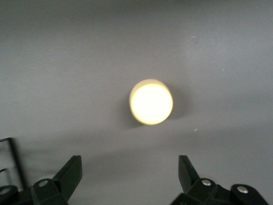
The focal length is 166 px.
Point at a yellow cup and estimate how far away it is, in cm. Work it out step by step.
Pixel: (151, 102)
Endpoints: (131, 111), (170, 92)
Apparent span = √((170 - 131)² + (111 - 92)²) = 43 px
Real span ≈ 6.2 cm
Depth = focal length · real span / apparent span = 166 · 6.2 / 43 = 23.9 cm
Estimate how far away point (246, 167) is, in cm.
32.2
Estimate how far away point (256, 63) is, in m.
0.302
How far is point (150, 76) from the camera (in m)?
0.305
